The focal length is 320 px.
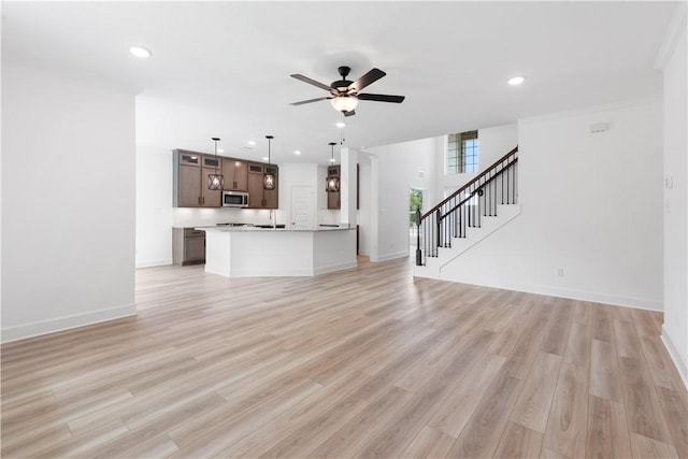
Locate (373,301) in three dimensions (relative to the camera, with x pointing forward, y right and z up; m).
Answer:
(4.46, 0.41, -1.00)

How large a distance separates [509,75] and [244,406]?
3991 mm

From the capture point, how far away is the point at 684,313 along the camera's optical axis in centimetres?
245

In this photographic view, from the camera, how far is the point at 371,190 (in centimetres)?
861

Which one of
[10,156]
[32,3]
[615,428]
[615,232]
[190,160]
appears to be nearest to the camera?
[615,428]

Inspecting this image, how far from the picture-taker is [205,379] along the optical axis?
2316mm

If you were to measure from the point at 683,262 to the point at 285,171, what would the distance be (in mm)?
8670

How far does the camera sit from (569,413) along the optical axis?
6.39 ft

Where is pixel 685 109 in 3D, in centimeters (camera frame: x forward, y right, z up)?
(247, 263, 93)

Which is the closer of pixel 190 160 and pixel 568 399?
pixel 568 399

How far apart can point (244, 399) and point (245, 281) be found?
3855 millimetres

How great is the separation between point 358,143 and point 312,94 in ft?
9.79

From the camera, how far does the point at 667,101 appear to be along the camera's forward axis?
118 inches

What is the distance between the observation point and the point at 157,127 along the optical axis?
568 cm

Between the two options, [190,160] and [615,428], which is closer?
[615,428]

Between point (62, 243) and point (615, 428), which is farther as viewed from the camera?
point (62, 243)

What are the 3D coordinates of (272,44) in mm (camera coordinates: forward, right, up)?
(2889, -645, 1668)

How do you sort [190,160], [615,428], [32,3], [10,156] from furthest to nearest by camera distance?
[190,160] > [10,156] > [32,3] > [615,428]

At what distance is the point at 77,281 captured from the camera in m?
3.46

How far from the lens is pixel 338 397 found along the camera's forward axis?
2109mm

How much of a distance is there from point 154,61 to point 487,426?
412 cm

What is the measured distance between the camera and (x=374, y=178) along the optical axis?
8398mm

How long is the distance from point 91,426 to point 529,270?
544cm
